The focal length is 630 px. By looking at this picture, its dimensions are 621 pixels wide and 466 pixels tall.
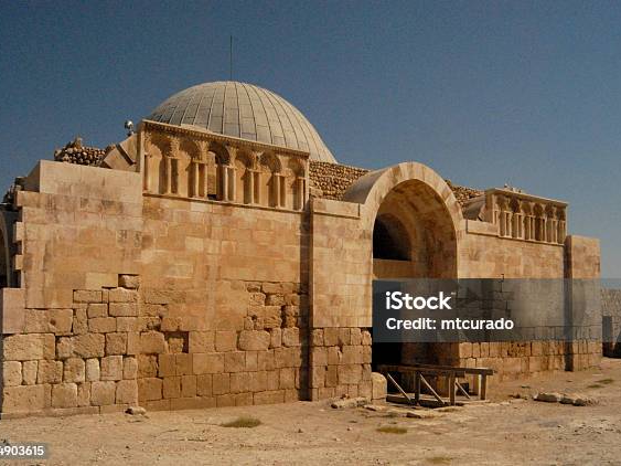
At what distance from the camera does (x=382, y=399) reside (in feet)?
43.5

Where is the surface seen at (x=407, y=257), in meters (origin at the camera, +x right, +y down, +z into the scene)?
(2.45, 0.63, 15.92)

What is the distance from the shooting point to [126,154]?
1063 cm

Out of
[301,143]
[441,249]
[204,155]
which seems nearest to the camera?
[204,155]

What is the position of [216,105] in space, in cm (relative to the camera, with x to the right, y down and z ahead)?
(-280, -380, 1885)

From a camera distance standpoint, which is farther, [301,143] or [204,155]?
[301,143]

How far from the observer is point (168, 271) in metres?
10.7

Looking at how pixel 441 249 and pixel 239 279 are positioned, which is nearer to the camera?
pixel 239 279

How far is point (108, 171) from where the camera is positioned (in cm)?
1002

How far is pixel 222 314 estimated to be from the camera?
444 inches

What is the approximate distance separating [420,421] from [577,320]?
968 cm

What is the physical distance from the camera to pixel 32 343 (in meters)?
9.05

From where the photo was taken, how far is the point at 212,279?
36.8 feet

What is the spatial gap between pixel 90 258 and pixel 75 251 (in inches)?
10.4

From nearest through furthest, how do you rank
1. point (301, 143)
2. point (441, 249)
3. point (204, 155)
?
point (204, 155) < point (441, 249) < point (301, 143)

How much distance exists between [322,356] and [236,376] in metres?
1.89

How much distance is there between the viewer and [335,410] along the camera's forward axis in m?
11.6

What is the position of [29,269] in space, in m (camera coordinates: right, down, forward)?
(-4.08, 0.54, 9.17)

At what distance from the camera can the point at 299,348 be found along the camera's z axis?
12.2 m

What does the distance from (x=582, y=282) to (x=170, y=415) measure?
44.7 feet

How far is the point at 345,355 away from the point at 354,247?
7.19 ft

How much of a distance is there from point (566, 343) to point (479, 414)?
7.92 meters

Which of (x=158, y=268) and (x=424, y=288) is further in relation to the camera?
(x=424, y=288)
